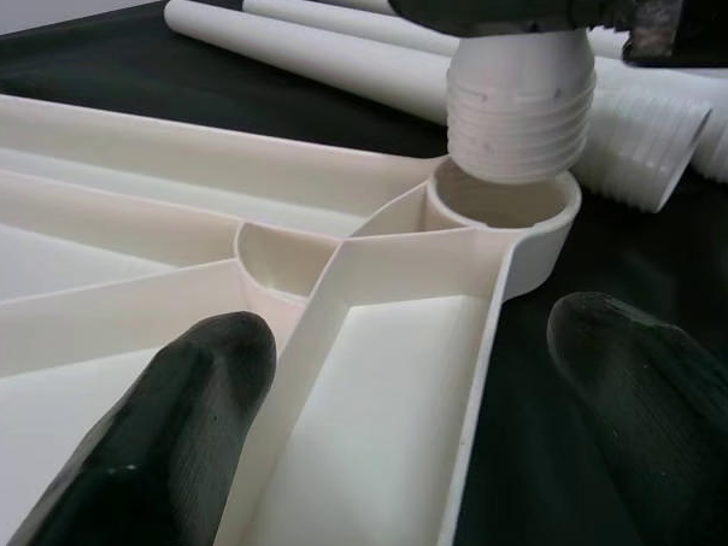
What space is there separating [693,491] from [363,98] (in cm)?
29.4

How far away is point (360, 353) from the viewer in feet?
0.59

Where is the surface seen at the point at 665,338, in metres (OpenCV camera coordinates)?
(0.046, 0.010, 0.073)

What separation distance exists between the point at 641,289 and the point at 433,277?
9.2 centimetres

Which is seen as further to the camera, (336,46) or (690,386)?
(336,46)

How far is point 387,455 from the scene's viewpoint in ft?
0.50

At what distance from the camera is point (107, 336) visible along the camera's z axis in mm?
182

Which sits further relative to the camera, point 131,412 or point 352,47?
point 352,47

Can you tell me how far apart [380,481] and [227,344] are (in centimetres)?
8.4

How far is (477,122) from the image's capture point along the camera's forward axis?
170 millimetres

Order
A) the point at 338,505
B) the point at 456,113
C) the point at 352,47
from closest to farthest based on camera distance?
the point at 338,505 → the point at 456,113 → the point at 352,47

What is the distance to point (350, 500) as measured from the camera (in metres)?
0.14

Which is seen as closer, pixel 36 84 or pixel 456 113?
pixel 456 113

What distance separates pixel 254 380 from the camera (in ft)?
0.30

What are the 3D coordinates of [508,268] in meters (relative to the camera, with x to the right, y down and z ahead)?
(0.051, -0.002, 0.175)

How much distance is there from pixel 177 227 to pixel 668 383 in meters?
0.19

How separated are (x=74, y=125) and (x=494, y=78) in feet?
0.78

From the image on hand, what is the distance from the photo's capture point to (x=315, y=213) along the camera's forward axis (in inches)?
9.90

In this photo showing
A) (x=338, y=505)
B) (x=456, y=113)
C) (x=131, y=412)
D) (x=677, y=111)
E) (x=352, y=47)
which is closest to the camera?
(x=131, y=412)

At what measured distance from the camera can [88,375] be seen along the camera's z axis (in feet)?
0.59

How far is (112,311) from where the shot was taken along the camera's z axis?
17.8 centimetres

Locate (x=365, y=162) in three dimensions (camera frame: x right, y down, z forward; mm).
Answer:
(1, -52, 230)
